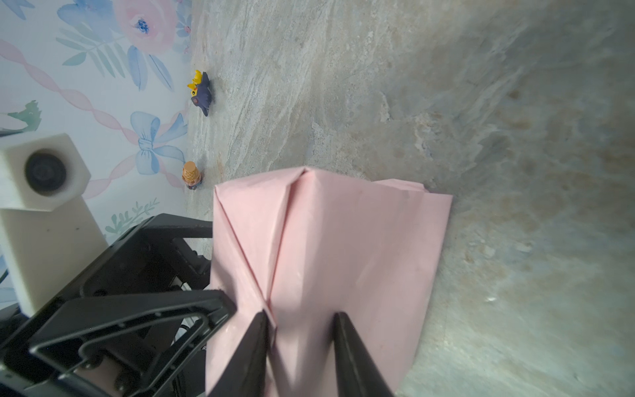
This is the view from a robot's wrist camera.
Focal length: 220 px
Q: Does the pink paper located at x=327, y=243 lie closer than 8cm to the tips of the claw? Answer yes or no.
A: yes
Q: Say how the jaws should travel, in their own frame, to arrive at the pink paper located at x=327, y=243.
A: 1.1cm right; 3.5cm up; 0.7cm forward
